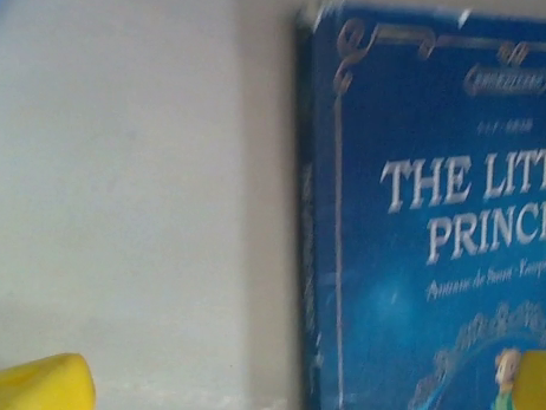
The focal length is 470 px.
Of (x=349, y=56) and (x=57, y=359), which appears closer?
(x=57, y=359)

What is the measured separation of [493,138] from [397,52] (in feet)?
0.155

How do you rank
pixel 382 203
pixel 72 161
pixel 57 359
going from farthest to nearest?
1. pixel 382 203
2. pixel 72 161
3. pixel 57 359

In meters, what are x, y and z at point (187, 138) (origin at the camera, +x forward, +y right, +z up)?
(0.121, -0.022, 0.017)

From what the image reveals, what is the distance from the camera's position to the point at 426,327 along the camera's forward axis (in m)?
0.152

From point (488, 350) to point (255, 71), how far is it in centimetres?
12.9

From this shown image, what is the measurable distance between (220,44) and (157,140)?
30 millimetres

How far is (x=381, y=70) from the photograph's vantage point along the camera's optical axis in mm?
130

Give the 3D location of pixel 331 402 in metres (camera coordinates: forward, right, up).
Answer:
(0.142, 0.018, -0.061)

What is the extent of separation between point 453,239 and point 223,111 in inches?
3.35

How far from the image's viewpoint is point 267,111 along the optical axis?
12.8cm

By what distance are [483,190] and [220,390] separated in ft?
0.346

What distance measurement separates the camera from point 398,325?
0.483 feet

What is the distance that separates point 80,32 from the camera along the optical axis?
0.107m

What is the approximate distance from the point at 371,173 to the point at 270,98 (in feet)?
0.119

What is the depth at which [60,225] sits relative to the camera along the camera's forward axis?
113 millimetres

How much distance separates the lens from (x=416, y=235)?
144mm

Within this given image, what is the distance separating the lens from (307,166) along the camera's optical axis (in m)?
0.130

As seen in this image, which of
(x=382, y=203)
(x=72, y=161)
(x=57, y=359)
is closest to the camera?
(x=57, y=359)

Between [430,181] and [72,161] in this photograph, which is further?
[430,181]

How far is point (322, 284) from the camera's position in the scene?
0.135 m

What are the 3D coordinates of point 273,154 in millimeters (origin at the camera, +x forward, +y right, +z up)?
(131, 0, 14)
